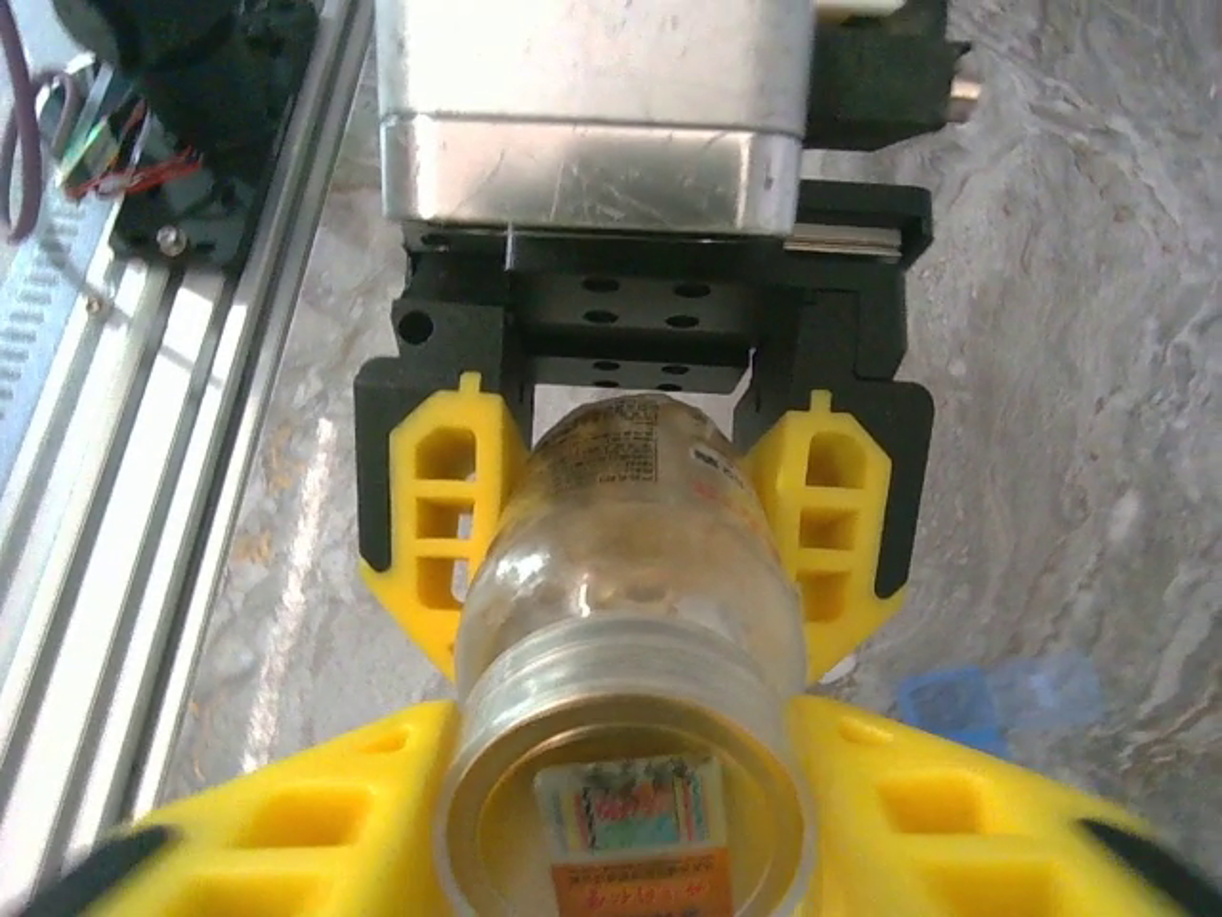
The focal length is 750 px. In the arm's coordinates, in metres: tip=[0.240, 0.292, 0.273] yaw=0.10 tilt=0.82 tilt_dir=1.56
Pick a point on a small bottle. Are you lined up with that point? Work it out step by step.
Small bottle: at (631, 650)
Going straight down, the gripper lands at: (622, 741)
Error right in the image ~ 0.000 m
Error up in the image ~ 0.010 m
Image right, in the arm's axes = (cos(yaw), sin(yaw)) = (cos(0.10), sin(0.10)) = (0.995, 0.100)
Image up, in the arm's axes = (-sin(yaw), cos(yaw)) = (-0.100, 0.995)
Move = error right * image right + error up * image up = 0.000 * (0.995, 0.100) + 0.010 * (-0.100, 0.995) = (-0.001, 0.010) m
Target = tip + move = (0.240, 0.292) + (-0.001, 0.010) = (0.239, 0.302) m
Distance to move = sqrt((-0.001)**2 + 0.010**2) = 0.010 m
Lined up (within 0.02 m)? 0.010 < 0.02, so yes
